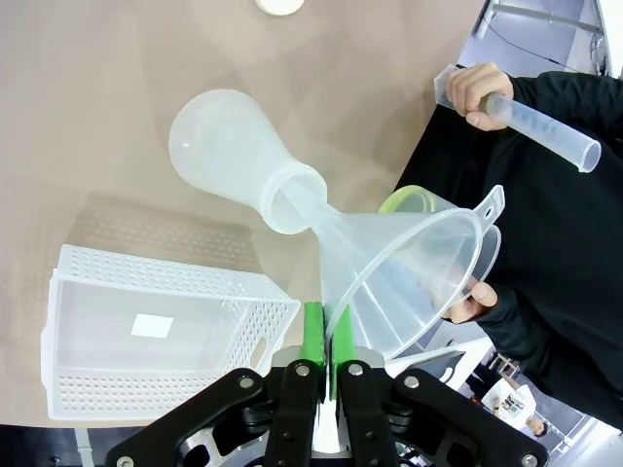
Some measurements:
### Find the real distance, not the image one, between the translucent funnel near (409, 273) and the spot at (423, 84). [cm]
38.4 cm

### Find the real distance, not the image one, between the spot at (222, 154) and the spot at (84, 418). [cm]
35.3 cm

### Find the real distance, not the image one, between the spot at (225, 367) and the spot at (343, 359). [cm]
45.3 cm

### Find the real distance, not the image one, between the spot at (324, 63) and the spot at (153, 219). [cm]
25.5 cm

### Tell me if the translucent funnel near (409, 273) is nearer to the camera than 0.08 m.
no

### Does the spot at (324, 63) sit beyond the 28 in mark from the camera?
no

